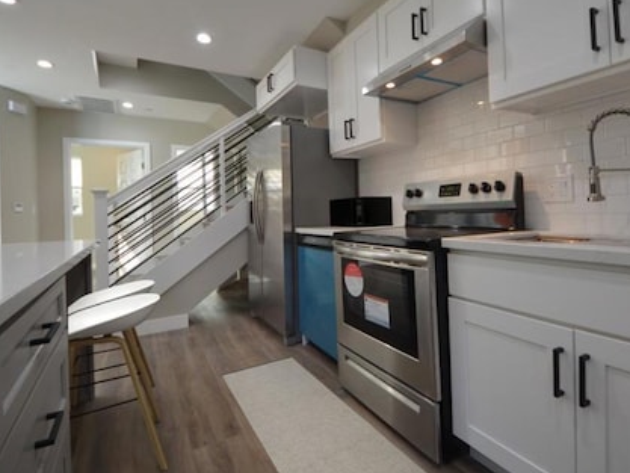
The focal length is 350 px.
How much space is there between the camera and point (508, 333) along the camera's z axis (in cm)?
125

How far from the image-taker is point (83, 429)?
1.86 meters

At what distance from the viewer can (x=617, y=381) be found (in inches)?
39.2

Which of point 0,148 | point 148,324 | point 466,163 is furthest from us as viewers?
point 0,148

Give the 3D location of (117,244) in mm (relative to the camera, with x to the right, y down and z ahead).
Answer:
(-1790, 47, 3225)

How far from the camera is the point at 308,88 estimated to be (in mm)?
2888

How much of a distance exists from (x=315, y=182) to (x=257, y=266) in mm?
1015

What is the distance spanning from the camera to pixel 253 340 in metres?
3.00

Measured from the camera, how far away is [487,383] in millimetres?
1352

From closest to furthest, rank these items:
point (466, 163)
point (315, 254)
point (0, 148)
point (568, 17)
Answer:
point (568, 17) → point (466, 163) → point (315, 254) → point (0, 148)

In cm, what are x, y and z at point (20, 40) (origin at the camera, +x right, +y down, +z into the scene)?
(-259, -175, 299)

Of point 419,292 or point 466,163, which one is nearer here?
point 419,292

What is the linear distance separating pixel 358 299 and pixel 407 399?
509mm

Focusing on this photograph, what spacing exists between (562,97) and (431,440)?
5.15 feet

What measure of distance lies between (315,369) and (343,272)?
2.66 feet

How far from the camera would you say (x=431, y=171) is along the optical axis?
2327 millimetres

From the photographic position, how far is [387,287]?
166cm

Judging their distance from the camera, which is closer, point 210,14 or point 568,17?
point 568,17

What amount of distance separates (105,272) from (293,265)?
66.3 inches

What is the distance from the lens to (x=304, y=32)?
9.50 ft

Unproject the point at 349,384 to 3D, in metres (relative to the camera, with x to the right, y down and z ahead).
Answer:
(0.20, 0.81, 2.01)

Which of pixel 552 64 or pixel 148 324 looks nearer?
pixel 552 64

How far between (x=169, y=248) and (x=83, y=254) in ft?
8.26
